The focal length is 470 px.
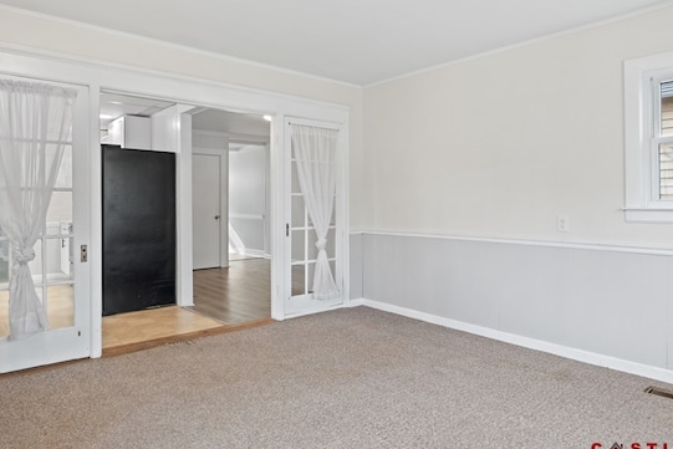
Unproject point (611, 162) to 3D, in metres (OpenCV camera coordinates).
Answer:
(2.05, -0.46, 3.40)

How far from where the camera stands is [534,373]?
10.9 feet

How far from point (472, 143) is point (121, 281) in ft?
13.7

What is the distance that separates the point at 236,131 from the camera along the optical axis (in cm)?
868

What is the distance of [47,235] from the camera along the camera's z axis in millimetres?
3586

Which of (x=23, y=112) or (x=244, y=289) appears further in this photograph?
(x=244, y=289)

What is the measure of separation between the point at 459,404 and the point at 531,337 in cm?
143

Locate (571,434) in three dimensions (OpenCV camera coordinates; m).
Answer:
(1.25, 1.12, 2.46)

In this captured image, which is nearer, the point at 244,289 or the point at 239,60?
the point at 239,60

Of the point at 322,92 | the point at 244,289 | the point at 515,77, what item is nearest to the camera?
the point at 515,77

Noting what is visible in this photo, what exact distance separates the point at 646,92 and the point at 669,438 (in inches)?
89.7

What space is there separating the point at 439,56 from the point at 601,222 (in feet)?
6.78

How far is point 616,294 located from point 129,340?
13.5 feet

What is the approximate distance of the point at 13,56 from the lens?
3361mm

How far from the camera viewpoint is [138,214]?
18.2 ft

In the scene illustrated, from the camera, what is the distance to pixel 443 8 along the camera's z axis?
128 inches

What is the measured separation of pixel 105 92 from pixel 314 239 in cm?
250

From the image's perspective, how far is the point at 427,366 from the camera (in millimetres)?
3504

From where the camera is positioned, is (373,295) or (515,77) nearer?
(515,77)

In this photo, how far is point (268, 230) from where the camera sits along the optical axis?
401 inches

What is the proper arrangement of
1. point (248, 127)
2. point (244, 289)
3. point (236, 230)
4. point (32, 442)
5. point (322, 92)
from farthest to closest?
point (236, 230)
point (248, 127)
point (244, 289)
point (322, 92)
point (32, 442)

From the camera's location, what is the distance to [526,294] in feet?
13.0

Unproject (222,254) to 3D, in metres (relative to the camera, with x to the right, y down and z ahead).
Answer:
(-2.17, 0.57, 8.95)
